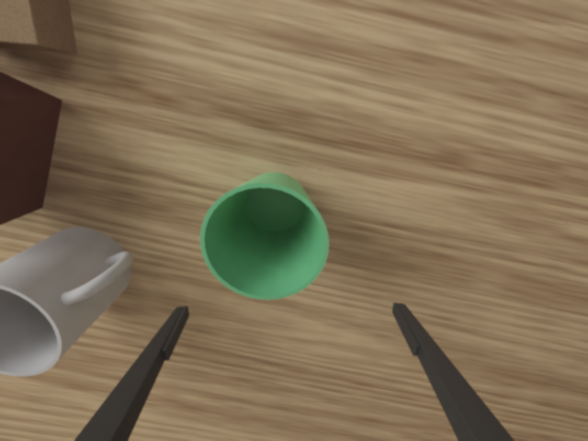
If I'm looking through this camera, how far away is the mug at [52, 295]? Use inches. 9.0 inches
Where along the depth axis is the cup at [265, 238], counting from the camera? Use inches. 11.2 inches
What distance separates the surface at [496, 176] from the camera? Use inches. 11.0 inches
